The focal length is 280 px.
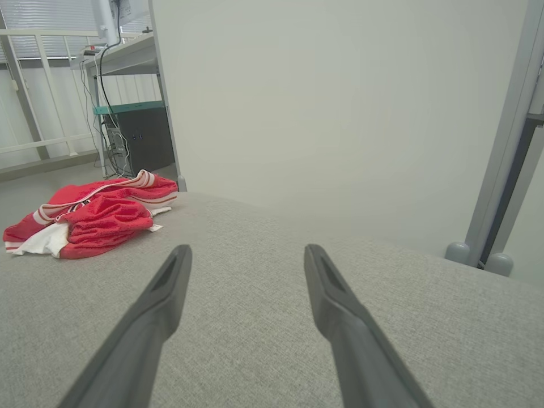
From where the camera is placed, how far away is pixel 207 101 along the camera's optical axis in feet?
2.981

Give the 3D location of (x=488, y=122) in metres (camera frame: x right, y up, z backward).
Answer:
(0.364, 0.138, -0.513)

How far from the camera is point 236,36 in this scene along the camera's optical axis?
2.518ft

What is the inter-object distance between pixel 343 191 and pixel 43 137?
273.7 centimetres

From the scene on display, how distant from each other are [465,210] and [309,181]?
34.3cm

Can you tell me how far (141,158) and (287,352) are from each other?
218.2 centimetres

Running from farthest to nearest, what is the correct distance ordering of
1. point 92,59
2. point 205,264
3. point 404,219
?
point 92,59 → point 404,219 → point 205,264

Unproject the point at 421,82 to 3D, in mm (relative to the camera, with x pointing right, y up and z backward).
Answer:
(272, 222, -555)

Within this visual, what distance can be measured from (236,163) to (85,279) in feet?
2.242

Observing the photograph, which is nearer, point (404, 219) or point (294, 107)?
point (404, 219)

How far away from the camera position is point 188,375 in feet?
0.549

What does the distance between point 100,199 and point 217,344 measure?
0.834 ft

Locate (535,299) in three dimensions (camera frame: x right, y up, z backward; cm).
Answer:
(23.0, -8.3, -25.3)

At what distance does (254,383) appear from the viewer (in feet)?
0.536

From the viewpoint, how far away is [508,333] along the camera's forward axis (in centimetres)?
20.7

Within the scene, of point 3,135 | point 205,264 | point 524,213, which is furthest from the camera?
point 3,135

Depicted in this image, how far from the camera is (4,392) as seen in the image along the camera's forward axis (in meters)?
0.158

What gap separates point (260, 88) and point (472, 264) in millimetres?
635

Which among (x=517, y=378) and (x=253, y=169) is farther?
(x=253, y=169)

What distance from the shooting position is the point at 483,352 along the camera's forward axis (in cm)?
18.9

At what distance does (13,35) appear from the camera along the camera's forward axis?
1.987 metres

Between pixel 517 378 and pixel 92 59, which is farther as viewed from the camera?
pixel 92 59

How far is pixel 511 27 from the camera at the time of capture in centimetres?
46.1
